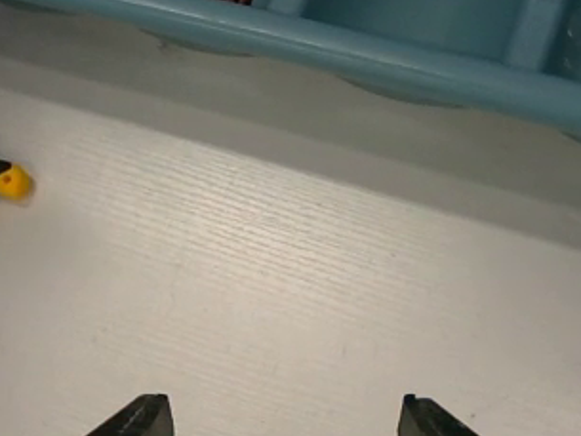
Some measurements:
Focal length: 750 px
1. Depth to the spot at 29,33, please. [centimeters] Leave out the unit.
47.5
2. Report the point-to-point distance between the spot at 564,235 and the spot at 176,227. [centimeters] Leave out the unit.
20.4
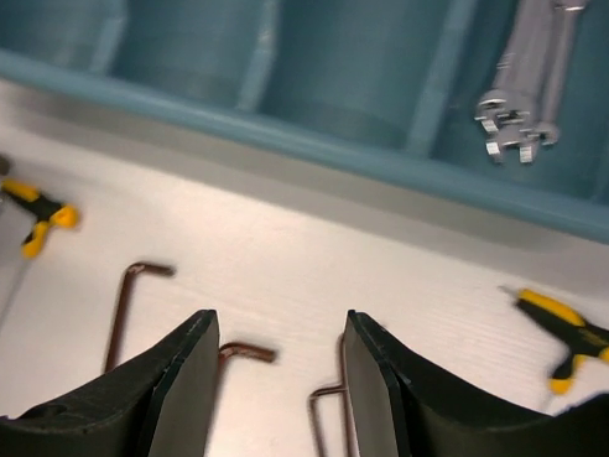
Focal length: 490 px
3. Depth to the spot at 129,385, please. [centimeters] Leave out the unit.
8.5
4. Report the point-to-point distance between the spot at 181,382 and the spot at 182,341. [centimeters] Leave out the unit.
1.4
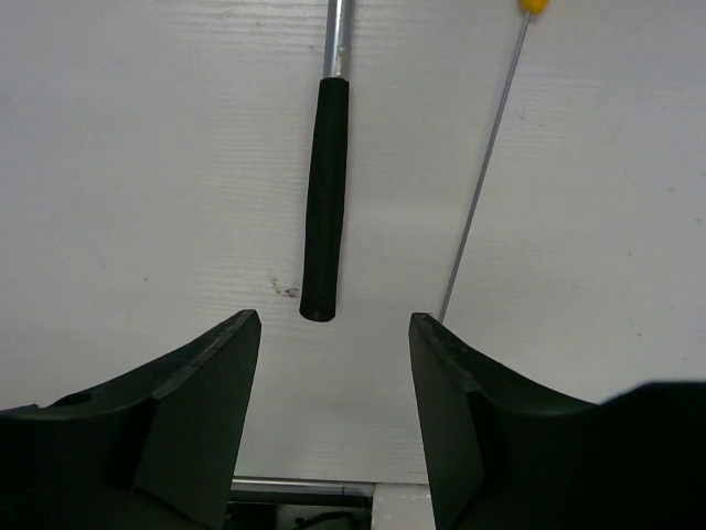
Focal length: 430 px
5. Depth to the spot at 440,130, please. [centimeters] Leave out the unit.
22.2
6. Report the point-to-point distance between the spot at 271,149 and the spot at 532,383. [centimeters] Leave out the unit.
18.1
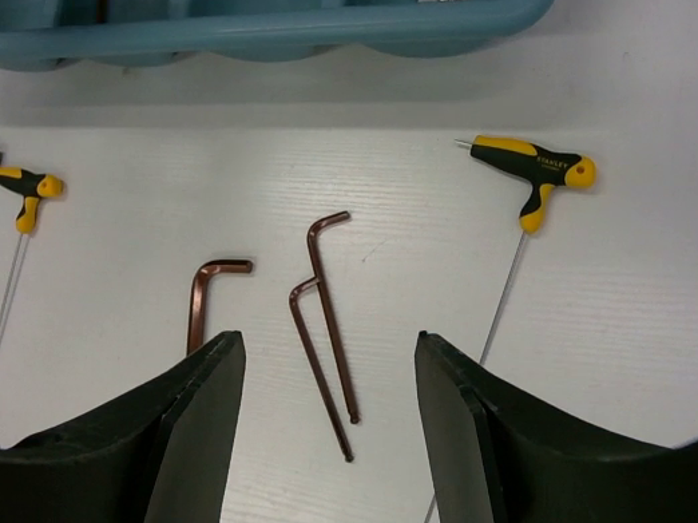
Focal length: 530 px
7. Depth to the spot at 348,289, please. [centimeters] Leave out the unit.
36.9
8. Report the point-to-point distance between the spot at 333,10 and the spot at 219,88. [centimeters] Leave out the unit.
15.2
